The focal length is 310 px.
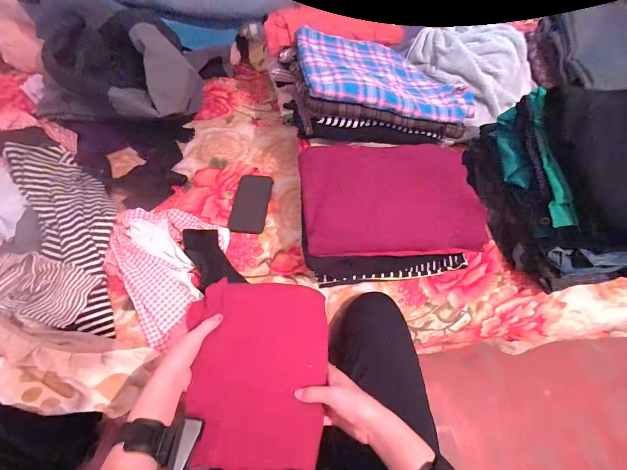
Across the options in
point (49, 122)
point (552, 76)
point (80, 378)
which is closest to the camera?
point (80, 378)

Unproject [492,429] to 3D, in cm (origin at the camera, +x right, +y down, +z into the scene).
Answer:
(77.2, 83.6, 132.5)

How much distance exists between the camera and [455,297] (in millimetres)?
637

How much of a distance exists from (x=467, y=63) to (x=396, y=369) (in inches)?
28.99

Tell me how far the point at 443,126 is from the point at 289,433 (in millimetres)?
621

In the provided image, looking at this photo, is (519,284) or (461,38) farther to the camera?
(461,38)

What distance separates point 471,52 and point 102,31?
88.8cm

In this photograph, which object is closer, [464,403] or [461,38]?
[461,38]

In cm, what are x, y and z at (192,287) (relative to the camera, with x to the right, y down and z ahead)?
(-22.6, 9.9, 57.4)

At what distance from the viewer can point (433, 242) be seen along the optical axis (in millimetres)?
572

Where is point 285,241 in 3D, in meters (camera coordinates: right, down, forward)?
(-0.061, 0.014, 0.660)

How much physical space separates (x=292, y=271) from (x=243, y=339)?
0.17 meters

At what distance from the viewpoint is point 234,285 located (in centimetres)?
54.9

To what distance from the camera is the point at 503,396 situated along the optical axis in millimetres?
1365

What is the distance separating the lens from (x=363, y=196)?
0.58m

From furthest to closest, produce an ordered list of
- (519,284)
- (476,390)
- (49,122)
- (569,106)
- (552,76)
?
1. (476,390)
2. (552,76)
3. (49,122)
4. (519,284)
5. (569,106)

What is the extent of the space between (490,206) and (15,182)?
3.408ft

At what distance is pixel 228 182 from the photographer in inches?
29.64

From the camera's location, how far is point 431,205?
1.871ft

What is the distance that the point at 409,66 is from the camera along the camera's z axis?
73.2 cm

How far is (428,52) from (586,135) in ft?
1.49

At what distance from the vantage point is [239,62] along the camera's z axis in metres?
1.04

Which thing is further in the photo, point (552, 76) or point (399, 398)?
point (552, 76)
